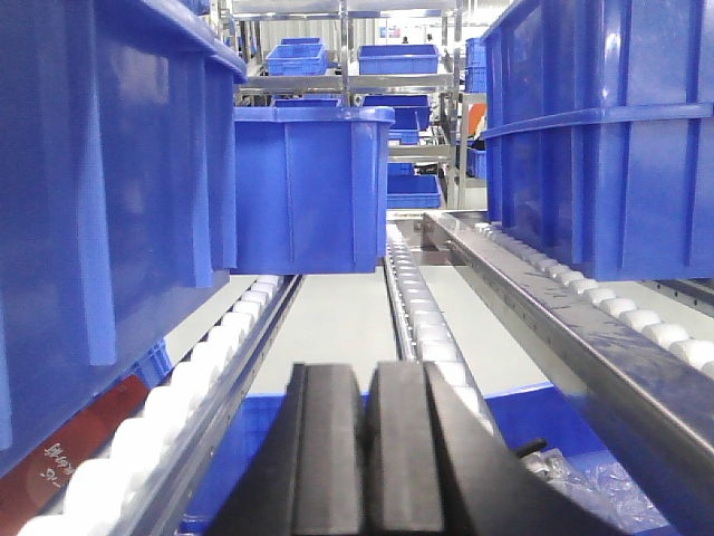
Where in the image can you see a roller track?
(x=200, y=380)

